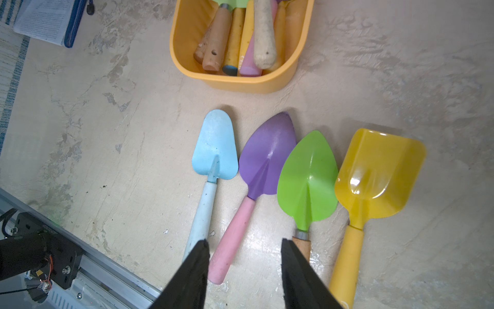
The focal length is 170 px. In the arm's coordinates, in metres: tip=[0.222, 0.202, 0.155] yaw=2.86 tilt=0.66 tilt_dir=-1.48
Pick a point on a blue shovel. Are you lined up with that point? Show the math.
Blue shovel: pixel (215, 144)
Spot straight below the gripper: (274, 209)
Error right in the image: about -0.085 m
Error up in the image: about 0.085 m
Image right, in the arm's axes = (cos(yaw), sin(yaw)) = (cos(2.86), sin(2.86)) = (-0.961, 0.278)
Image up, in the arm's axes = (-sin(yaw), cos(yaw)) = (-0.278, -0.961)
Move = error right * image right + error up * image up = -0.085 * (-0.961, 0.278) + 0.085 * (-0.278, -0.961) = (0.058, -0.105) m
New position = tip + move = (0.222, 0.202) + (0.058, -0.105) = (0.280, 0.097) m
Length of the move = sqrt(0.058^2 + (-0.105)^2) = 0.120 m
Lined up (within 0.02 m)? 0.120 >= 0.02, so no
